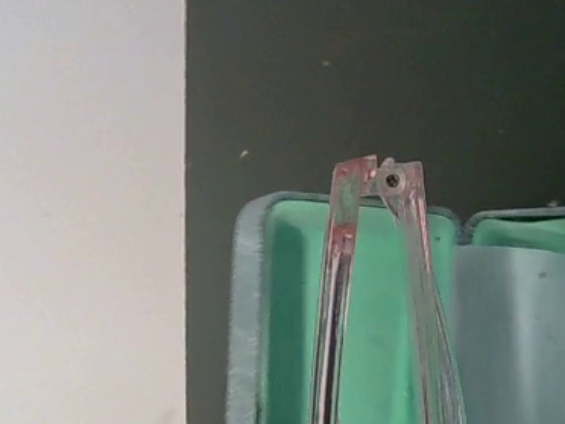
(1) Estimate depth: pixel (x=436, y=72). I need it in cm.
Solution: approximately 21.1cm
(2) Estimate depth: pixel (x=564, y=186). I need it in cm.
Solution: approximately 15.7cm
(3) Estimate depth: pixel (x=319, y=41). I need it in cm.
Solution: approximately 29.4cm
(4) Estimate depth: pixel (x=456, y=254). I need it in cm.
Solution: approximately 16.4cm
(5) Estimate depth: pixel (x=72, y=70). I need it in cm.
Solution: approximately 50.3cm
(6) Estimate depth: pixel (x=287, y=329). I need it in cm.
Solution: approximately 14.4cm
